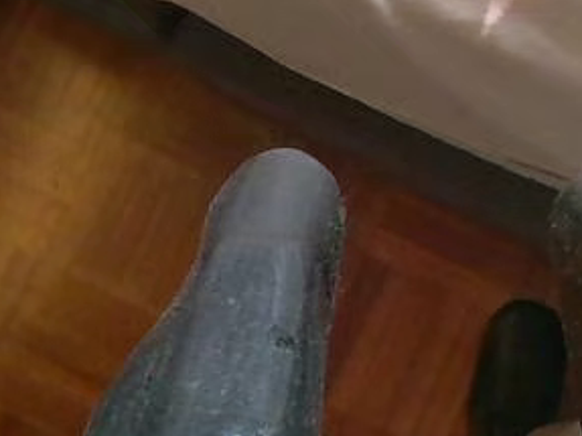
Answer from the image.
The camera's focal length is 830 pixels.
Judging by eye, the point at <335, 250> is 9.4 cm from the camera.
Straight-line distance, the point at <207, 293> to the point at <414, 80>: 24.2 cm.
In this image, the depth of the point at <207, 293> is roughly 7.1 cm.
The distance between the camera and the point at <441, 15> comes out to 27.0 cm.
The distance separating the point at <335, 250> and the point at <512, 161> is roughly 24.9 cm.
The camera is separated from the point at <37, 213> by 77.4 cm.
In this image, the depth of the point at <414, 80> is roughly 30.0 cm.
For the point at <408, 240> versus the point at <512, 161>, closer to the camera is the point at <512, 161>.
